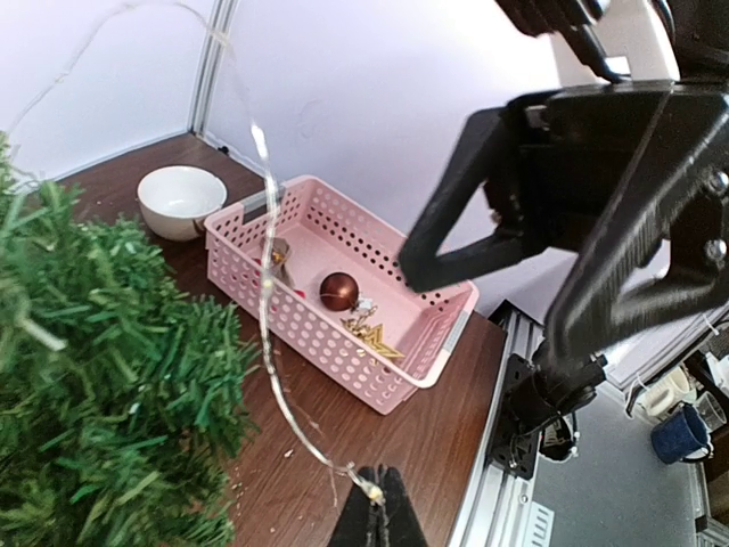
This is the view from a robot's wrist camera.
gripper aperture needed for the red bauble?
about 0.049 m
